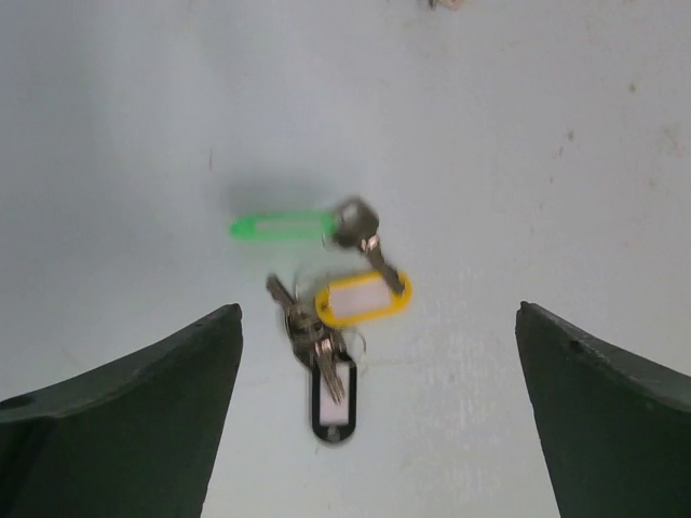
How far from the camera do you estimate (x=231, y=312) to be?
0.471 feet

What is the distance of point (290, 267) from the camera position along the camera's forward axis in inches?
9.04

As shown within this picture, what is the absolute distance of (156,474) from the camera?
0.097m

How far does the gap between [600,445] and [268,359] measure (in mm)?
168

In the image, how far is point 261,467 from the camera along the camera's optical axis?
234 millimetres

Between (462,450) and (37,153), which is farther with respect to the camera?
(462,450)

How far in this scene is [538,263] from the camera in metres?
0.245

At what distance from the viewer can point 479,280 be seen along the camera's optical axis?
242 mm

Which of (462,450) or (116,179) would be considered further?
(462,450)

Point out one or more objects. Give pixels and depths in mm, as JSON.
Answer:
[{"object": "silver key", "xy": [365, 236], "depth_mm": 233}, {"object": "black tag", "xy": [335, 399], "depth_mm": 231}, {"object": "yellow tag", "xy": [364, 298], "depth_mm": 229}, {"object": "green tag", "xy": [280, 228], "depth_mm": 228}]

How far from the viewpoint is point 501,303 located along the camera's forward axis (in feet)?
0.800

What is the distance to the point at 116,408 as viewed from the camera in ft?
0.271

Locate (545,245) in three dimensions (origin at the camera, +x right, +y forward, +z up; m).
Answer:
(0.109, 0.245, 0.007)

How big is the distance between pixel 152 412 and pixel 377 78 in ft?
0.615

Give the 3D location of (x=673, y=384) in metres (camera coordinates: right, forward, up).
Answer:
(0.060, 0.080, -0.023)

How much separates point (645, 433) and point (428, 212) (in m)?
0.172

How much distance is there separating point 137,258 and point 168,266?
0.014m
